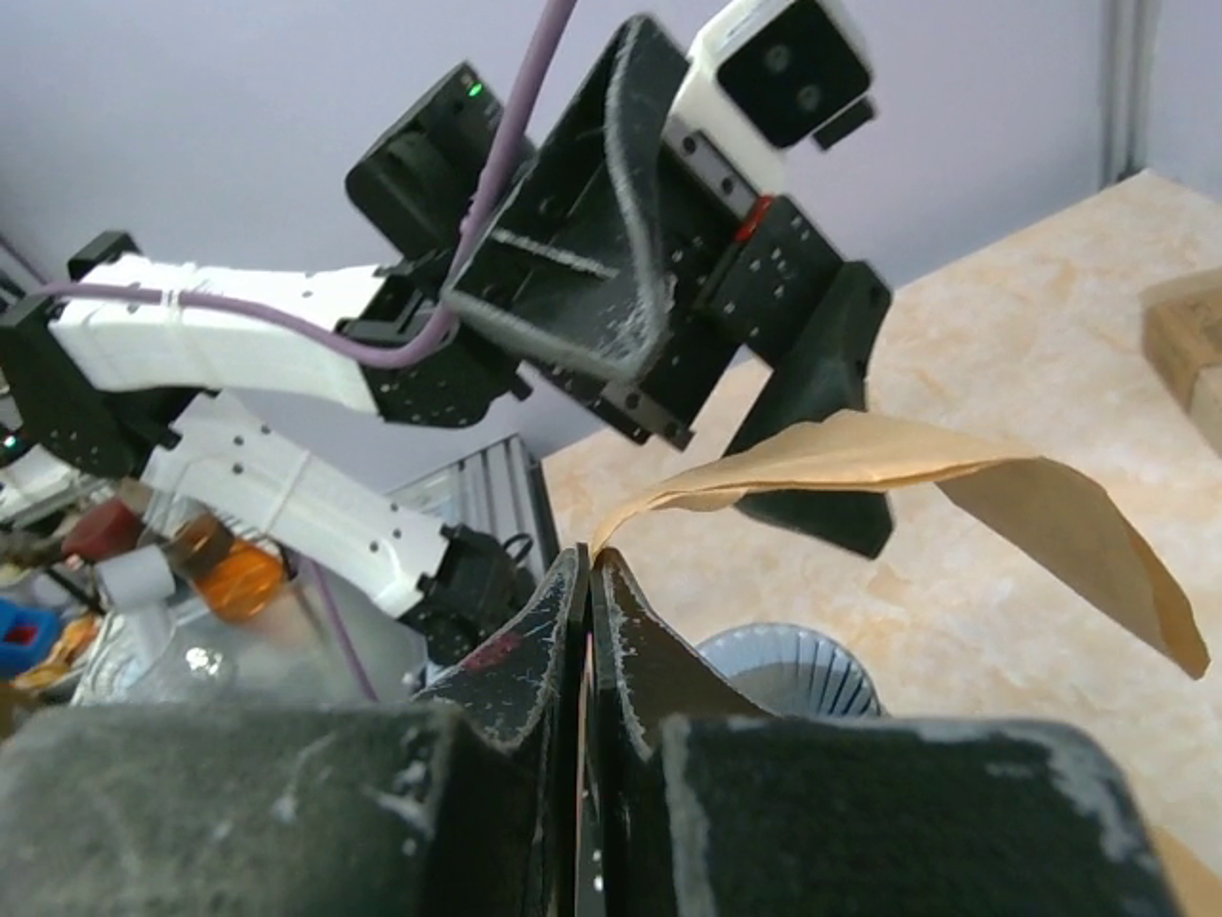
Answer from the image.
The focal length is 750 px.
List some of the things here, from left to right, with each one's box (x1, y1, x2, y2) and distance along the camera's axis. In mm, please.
- blue plastic container: [0, 598, 63, 680]; 2063 mm
- orange plastic bottle: [166, 514, 286, 625]; 827 mm
- gray ribbed bowl: [697, 623, 884, 718]; 347 mm
- cardboard box: [1142, 269, 1222, 455]; 557 mm

